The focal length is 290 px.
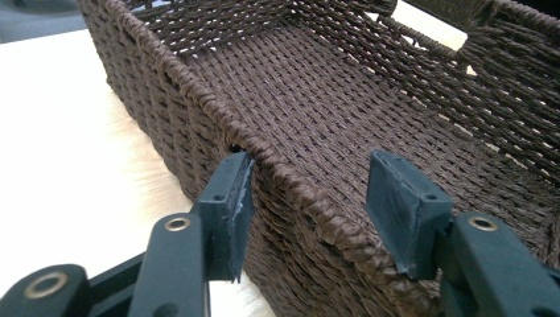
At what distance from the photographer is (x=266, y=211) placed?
0.395 feet

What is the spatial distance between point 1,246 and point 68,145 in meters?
0.09

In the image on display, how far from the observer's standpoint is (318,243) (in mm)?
91

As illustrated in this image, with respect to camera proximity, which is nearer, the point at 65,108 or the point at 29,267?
the point at 29,267

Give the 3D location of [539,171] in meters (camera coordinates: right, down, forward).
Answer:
(0.235, 0.011, 0.258)

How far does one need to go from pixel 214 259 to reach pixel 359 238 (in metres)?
0.04

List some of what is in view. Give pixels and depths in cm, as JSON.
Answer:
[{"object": "basket", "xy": [317, 99], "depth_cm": 30.0}]

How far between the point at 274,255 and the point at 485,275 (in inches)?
4.01

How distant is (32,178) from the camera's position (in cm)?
21.6

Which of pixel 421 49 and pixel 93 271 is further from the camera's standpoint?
pixel 421 49

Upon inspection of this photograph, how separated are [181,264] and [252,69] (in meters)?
0.29

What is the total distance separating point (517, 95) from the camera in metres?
0.26

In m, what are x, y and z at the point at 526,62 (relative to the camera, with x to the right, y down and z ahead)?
(0.213, -0.083, 0.247)

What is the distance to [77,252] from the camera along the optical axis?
18.6 cm

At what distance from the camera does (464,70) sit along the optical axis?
28.0cm

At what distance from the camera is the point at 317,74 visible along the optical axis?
32.5 cm

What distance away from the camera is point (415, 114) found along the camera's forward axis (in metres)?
0.30

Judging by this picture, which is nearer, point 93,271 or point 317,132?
point 93,271
